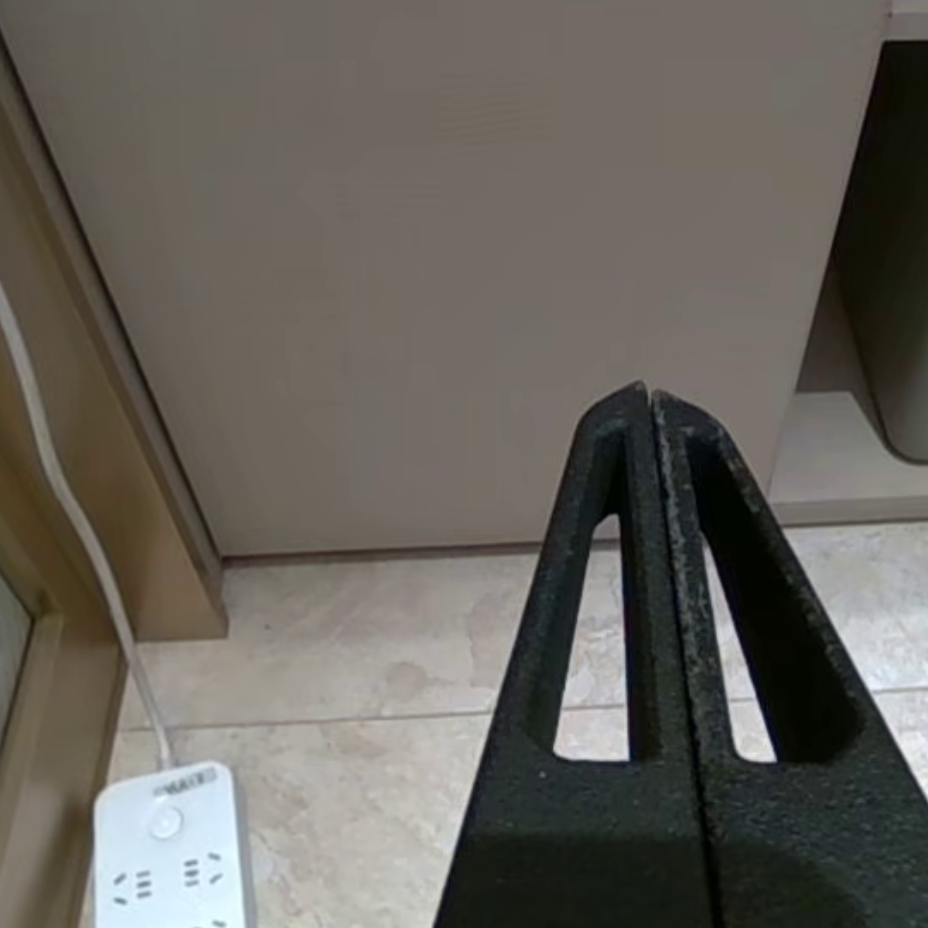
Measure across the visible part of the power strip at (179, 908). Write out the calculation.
Real size ≈ 9.5 cm
Edge pixels: (95, 913), (250, 905)
Size in the image = √((250 − 95)² + (913 − 905)²) = 155 px
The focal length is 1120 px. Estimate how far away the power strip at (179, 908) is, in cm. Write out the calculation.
Distance from the camera = focal length × real size / size in the image = 1120 × 9.5 / 155 = 68.6 cm
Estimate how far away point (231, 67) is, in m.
0.505
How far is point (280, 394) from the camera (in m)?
0.688
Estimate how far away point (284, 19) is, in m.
0.488
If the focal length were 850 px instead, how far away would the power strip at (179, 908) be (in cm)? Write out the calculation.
Distance from the camera = focal length × real size / size in the image = 850 × 9.5 / 155 = 52.1 cm
